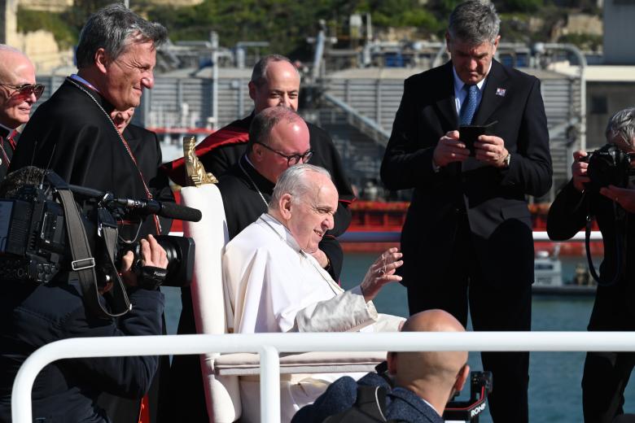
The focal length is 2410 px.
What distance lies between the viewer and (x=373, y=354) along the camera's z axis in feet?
23.0

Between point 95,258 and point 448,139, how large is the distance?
238 centimetres

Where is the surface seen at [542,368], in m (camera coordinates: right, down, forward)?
(3.19, 2.22, 34.12)

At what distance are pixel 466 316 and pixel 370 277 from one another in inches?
72.2

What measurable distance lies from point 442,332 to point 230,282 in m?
2.26

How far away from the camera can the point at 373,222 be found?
78.2 meters

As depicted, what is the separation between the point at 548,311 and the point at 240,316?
43704 mm

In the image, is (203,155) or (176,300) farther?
(176,300)

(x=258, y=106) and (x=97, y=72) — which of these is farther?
(x=258, y=106)

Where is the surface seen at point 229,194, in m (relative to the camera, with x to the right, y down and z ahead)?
(-0.31, -0.06, 8.32)

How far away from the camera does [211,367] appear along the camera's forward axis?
7289 millimetres

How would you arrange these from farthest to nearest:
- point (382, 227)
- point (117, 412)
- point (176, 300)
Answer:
point (382, 227), point (176, 300), point (117, 412)

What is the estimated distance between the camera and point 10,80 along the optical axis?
850cm

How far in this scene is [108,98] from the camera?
25.1ft

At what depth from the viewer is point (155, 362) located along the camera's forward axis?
658 cm

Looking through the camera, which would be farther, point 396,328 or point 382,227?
point 382,227

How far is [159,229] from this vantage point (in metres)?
7.73

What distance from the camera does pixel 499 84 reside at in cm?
884

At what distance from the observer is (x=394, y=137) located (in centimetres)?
910

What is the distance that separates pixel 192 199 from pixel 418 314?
7.11 feet

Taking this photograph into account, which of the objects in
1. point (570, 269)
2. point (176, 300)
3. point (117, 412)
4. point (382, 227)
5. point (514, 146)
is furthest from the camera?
point (382, 227)

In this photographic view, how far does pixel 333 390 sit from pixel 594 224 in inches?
657

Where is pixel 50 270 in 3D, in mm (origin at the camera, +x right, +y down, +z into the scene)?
(-648, 143, 5852)
